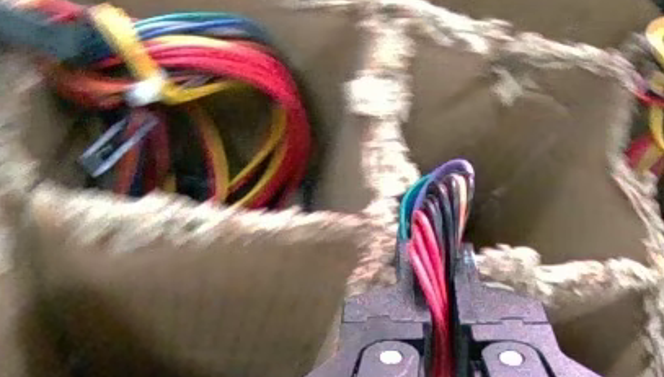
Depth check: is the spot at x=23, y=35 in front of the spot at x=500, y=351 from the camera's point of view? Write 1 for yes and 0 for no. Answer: 0
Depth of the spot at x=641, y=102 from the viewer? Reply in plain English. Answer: Somewhere near 23.8 centimeters.
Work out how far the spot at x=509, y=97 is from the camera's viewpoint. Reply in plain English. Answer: It's about 25.9 centimeters away.
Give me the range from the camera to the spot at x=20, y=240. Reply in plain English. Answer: Around 18.7 centimeters.
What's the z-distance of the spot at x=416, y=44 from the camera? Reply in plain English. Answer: Maybe 24.1 centimeters.
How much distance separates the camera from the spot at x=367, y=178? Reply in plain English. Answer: Estimated at 21.0 centimeters.
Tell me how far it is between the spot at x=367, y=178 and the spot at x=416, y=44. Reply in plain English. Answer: roughly 5.7 centimeters
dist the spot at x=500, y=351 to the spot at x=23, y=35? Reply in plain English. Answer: Close to 13.6 centimeters.
